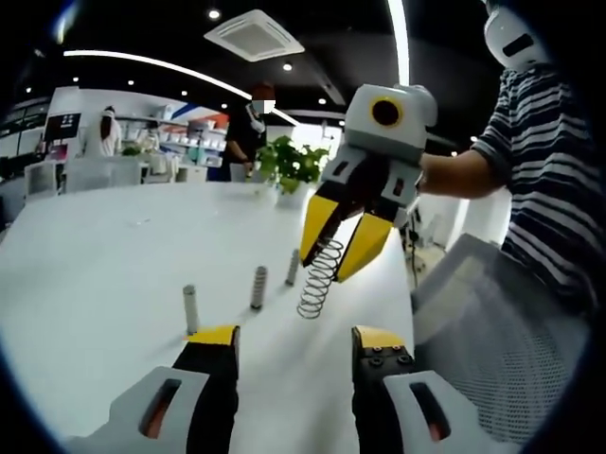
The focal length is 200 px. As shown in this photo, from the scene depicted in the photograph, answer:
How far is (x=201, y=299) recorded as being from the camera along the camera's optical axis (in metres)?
0.219

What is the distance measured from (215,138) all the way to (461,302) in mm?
5282

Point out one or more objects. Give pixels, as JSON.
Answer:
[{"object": "spring", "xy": [315, 289]}]

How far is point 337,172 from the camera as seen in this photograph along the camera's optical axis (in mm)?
158

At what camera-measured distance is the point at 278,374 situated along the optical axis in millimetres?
149

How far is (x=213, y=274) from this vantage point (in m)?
0.277

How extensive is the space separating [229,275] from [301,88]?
15.333 feet

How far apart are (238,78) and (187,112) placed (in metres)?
1.548

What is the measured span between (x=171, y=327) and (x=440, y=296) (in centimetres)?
41.0

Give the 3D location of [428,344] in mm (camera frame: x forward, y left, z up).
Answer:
(231, -201, -173)

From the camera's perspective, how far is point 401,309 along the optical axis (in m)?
0.287

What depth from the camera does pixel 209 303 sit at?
21.8 centimetres

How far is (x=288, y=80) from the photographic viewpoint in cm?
328.6

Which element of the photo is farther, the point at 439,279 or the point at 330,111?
the point at 330,111

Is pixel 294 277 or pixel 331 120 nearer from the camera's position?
pixel 294 277

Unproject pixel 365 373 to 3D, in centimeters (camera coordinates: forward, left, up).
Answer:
(6.2, -2.6, -5.5)

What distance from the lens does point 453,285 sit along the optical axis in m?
0.270

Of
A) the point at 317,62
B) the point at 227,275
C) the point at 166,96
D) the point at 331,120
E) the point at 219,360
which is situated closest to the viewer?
the point at 219,360
